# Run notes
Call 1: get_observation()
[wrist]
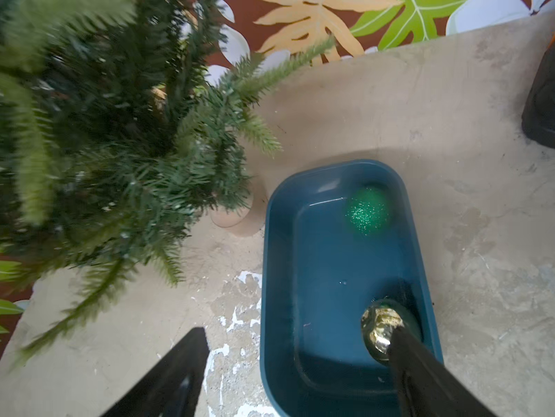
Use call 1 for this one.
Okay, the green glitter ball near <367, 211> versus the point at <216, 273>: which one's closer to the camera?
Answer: That's the green glitter ball near <367, 211>.
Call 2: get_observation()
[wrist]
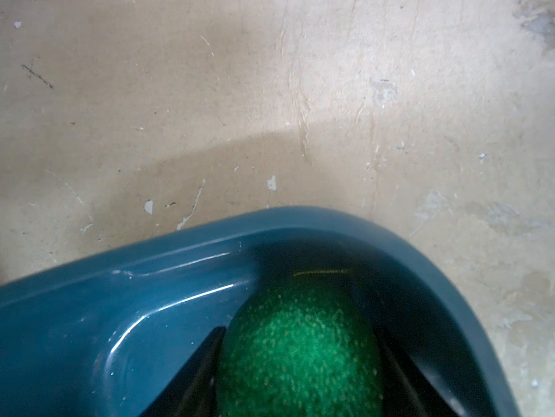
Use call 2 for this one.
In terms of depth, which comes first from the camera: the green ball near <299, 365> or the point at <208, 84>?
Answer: The green ball near <299, 365> is nearer.
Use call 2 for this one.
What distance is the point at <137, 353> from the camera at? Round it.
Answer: About 5 inches from the camera.
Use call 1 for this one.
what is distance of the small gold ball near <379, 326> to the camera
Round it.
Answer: 9 inches from the camera.
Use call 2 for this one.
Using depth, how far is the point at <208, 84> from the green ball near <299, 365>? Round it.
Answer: Roughly 6 inches.
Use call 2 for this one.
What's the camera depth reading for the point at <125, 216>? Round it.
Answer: Close to 6 inches.
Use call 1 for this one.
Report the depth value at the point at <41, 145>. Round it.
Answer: 5 inches or so.
